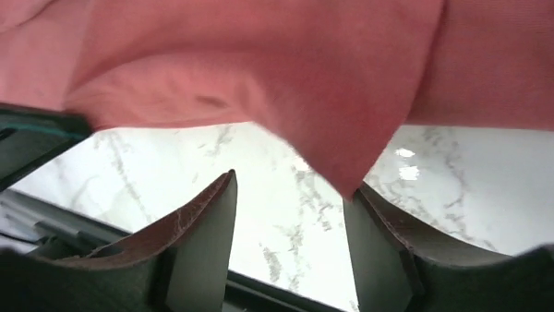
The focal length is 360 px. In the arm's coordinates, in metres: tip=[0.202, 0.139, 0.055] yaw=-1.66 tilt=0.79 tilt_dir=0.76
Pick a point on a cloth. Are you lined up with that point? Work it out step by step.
Cloth: at (342, 130)
Spot straight below the gripper: (339, 146)
Error right in the picture ≈ 0.019 m
Error up in the picture ≈ 0.024 m
Picture right, in the arm's axes = (cos(yaw), sin(yaw)) = (cos(-1.66), sin(-1.66)) = (-0.089, -0.996)
Picture up, in the arm's axes = (-sin(yaw), cos(yaw)) = (0.996, -0.089)
Move = error right · picture right + error up · picture up = 0.019 · (-0.089, -0.996) + 0.024 · (0.996, -0.089) = (0.022, -0.021) m
Goal = tip + move = (0.202, 0.139) + (0.022, -0.021) = (0.224, 0.118) m
Length of the move = √(0.022² + (-0.021)²) = 0.030 m
Lined up (within 0.02 m)? 0.030 ≥ 0.02, so no
